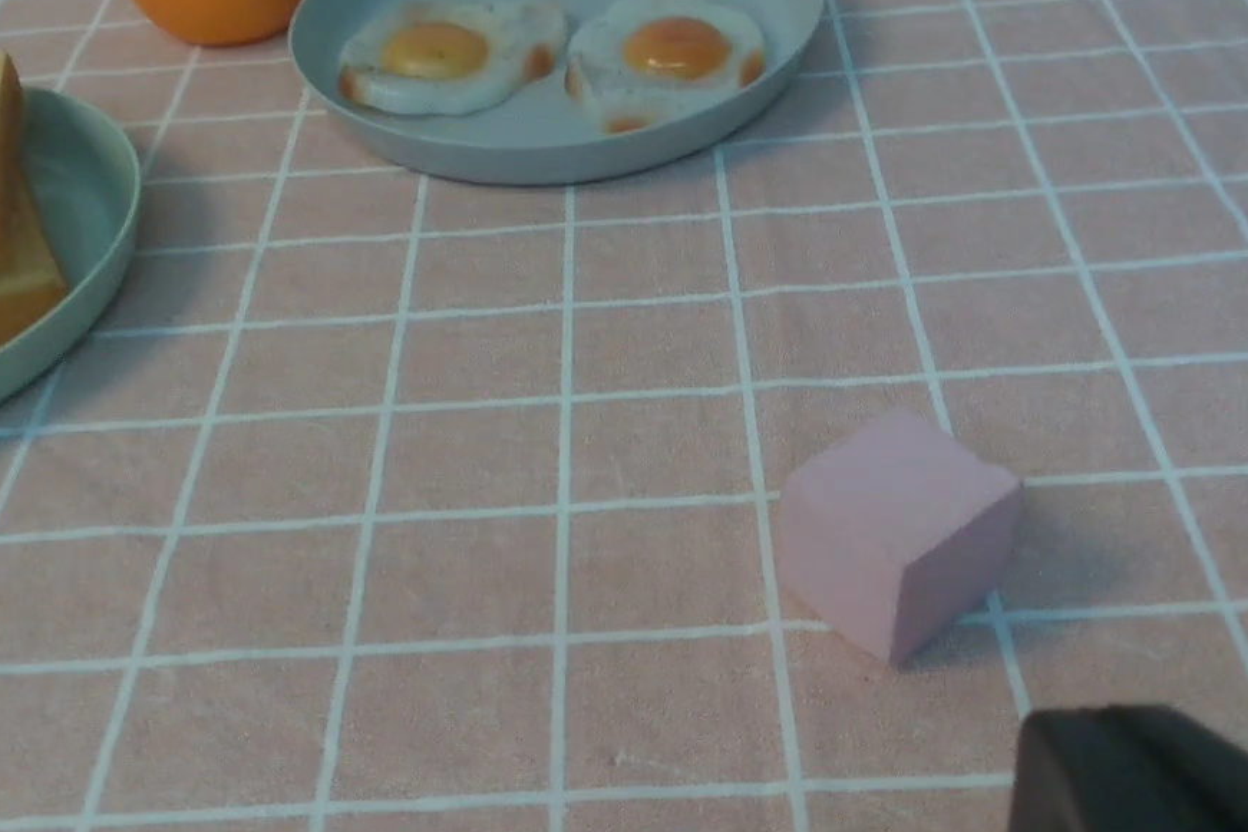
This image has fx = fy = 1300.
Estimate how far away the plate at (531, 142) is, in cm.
45.4
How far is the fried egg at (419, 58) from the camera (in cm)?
47.3
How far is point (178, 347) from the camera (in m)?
0.375
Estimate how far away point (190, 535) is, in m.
0.321
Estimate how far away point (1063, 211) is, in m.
0.388
